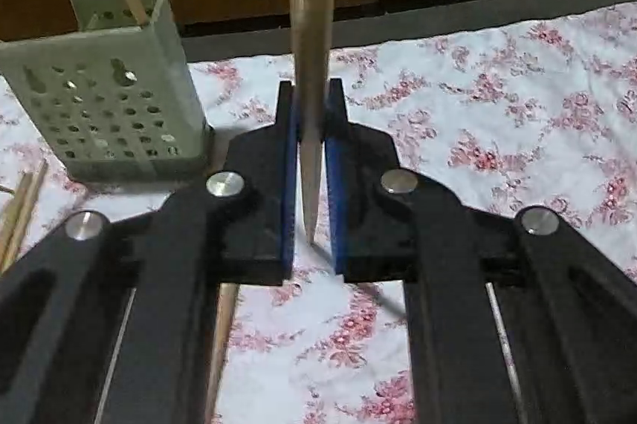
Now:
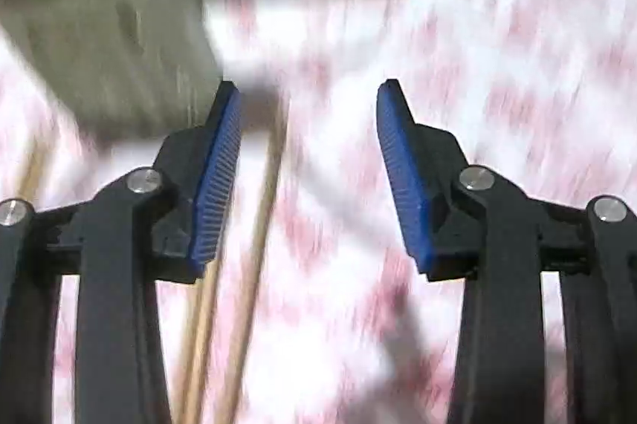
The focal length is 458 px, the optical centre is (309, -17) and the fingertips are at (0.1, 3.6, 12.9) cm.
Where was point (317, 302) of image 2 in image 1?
[289, 336]
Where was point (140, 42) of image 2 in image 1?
[131, 96]
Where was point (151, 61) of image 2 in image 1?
[139, 114]
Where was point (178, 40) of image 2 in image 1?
[166, 95]
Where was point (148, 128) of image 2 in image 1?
[135, 176]
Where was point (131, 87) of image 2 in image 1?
[120, 136]
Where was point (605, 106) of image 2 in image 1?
[570, 150]
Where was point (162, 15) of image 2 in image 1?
[152, 71]
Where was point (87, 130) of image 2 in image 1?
[75, 173]
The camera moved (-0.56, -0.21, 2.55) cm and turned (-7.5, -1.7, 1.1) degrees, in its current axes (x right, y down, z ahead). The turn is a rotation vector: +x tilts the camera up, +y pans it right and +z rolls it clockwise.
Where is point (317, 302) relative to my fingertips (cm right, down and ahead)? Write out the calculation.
Match in image 1: (289, 336)
Lens distortion: too large to triangulate
Estimated depth: about 20.5 cm
Right of the camera: about 0.5 cm
Down from the camera: about 17.4 cm
Offset = (right, down, depth) - fingertips = (0.5, 17.4, 20.5) - (0.1, 3.6, 12.9) = (0.4, 13.8, 7.6) cm
Between the fingers? no
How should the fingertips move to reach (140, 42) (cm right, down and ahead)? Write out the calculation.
Match in image 1: (131, 96)
Lens distortion: too large to triangulate
Estimated depth: about 25.6 cm
Right of the camera: about -9.9 cm
Down from the camera: about 3.5 cm
Offset = (right, down, depth) - fingertips = (-9.9, 3.5, 25.6) - (0.1, 3.6, 12.9) = (-10.0, -0.1, 12.7) cm
Between the fingers? no
